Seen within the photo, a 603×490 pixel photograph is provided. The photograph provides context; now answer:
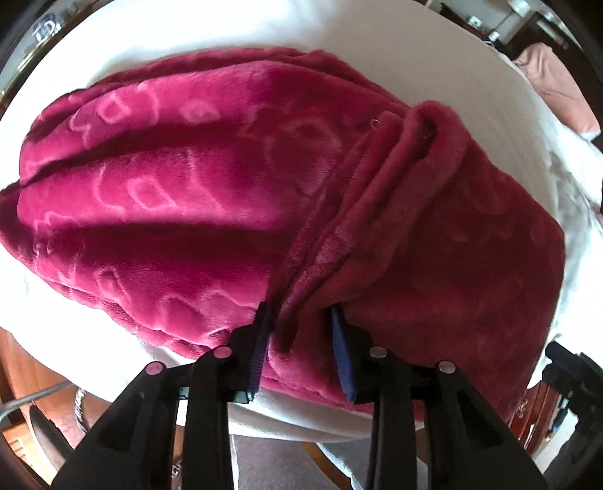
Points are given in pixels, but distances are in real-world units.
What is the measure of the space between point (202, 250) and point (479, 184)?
177mm

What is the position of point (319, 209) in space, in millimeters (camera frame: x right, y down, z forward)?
(10, -20, 112)

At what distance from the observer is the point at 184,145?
0.108 metres

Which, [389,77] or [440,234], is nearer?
[440,234]

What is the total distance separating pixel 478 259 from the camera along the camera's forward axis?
12.6 centimetres

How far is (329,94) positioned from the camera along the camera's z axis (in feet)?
0.381

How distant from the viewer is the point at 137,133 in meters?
0.117

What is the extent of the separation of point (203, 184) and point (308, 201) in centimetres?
5.4

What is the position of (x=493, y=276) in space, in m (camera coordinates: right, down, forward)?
(0.141, 0.019, 0.125)

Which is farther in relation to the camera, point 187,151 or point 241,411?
point 241,411

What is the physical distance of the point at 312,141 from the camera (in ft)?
0.379

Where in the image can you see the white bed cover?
[433, 57]

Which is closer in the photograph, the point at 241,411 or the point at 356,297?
the point at 356,297

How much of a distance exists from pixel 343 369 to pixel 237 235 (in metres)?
0.081

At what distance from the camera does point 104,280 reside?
10.0 centimetres

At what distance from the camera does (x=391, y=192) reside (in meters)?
0.106

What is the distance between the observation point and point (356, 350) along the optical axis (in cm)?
7.7

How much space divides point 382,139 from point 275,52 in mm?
124
